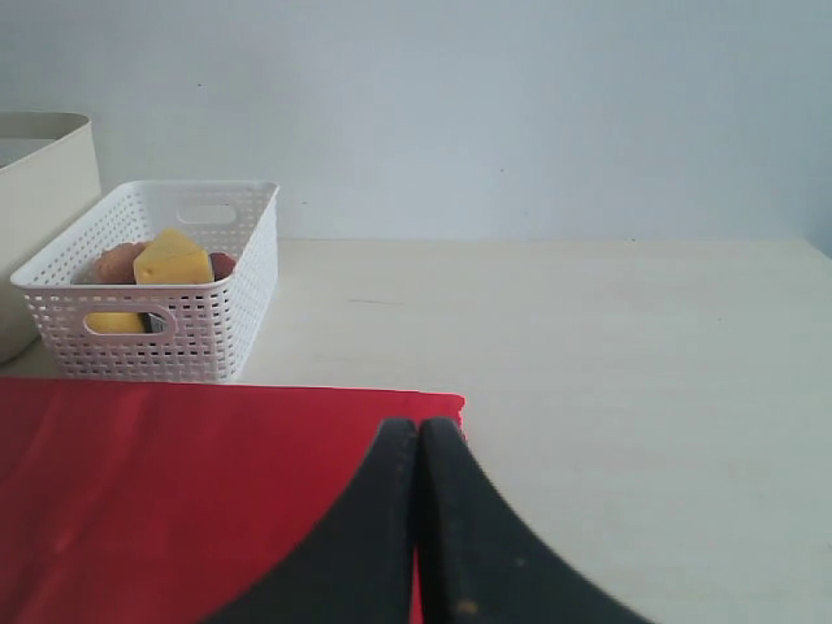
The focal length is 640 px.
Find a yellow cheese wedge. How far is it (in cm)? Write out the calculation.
Position in the image: (172, 259)
Opposite edges: (138, 256), (208, 256)
Span in the image = 208 − 138 = 70 px
Real span ≈ 4.9 cm
Distance = focal length × real span ÷ span in the image = 640 × 4.9 ÷ 70 = 44.8 cm
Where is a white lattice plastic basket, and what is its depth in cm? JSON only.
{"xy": [203, 343], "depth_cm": 44.5}
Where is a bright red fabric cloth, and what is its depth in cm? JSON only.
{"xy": [154, 497], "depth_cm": 36.5}
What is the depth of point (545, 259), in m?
0.662
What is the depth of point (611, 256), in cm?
66.7
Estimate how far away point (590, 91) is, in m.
0.626
